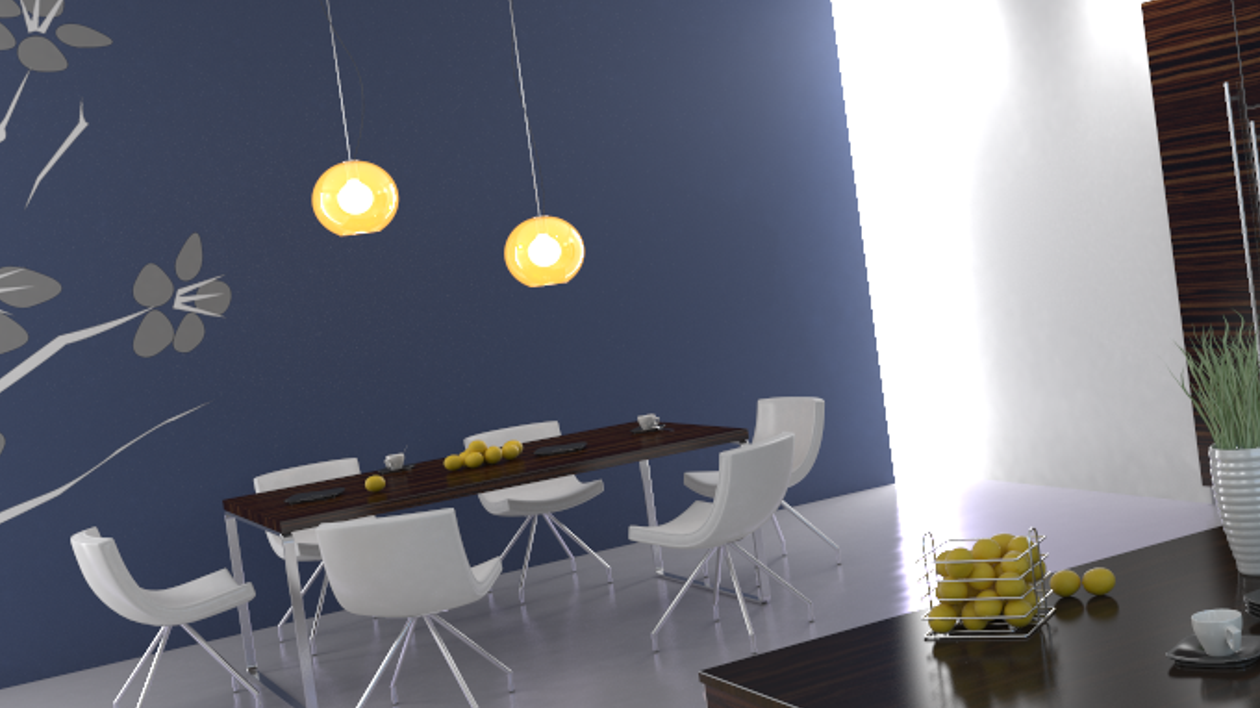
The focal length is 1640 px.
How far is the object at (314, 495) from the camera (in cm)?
683.4
